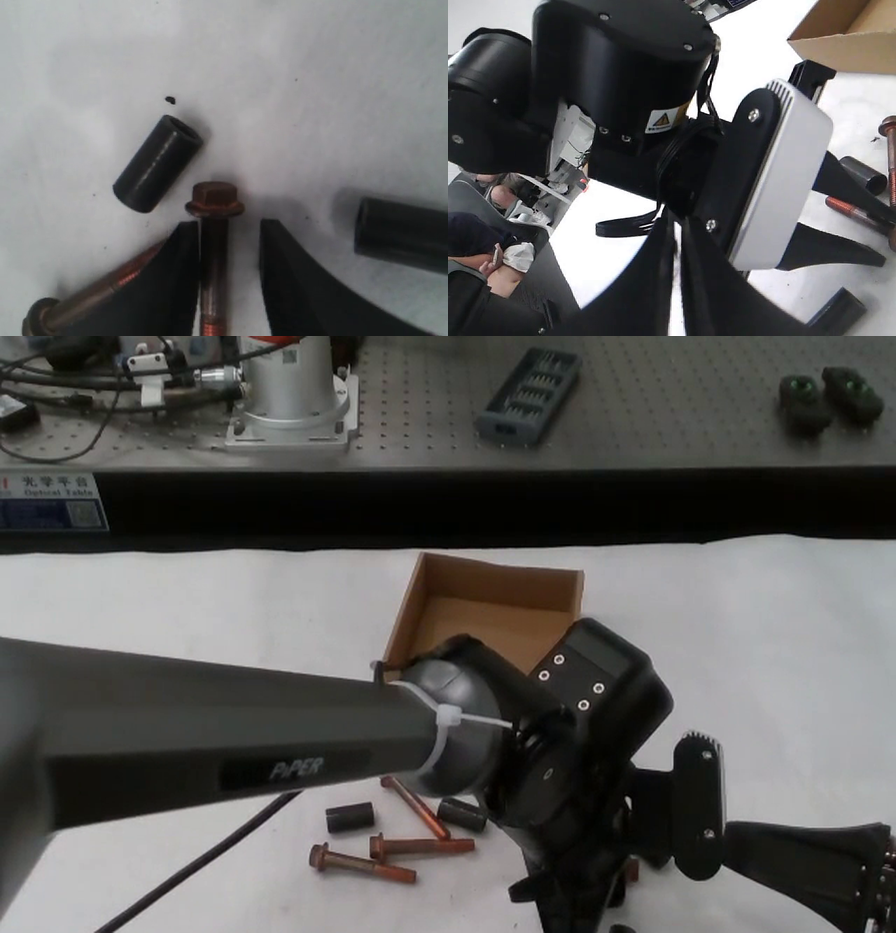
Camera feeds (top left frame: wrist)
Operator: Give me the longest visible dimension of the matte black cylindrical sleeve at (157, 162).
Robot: Roughly 3.5 cm at its longest.
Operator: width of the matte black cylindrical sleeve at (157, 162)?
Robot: That'd be about 1.6 cm.
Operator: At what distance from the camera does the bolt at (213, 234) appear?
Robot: Depth: 11.4 cm.
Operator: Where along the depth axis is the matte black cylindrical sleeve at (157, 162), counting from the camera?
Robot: Somewhere near 11.4 cm.
